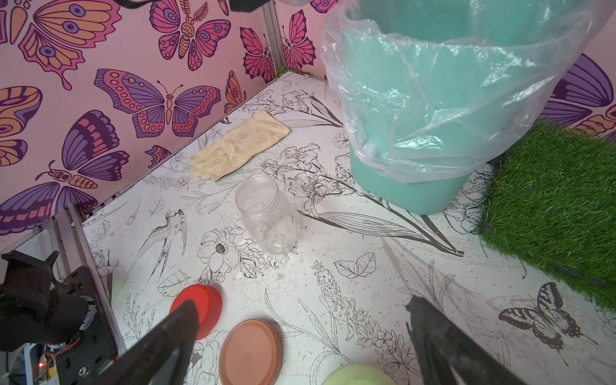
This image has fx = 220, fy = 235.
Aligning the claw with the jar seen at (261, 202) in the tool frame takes 0.06 m left and 0.06 m down.
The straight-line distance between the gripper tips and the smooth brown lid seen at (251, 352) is 0.25 m.
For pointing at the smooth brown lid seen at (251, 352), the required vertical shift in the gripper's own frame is down.
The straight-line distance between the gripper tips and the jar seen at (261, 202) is 0.21 m.
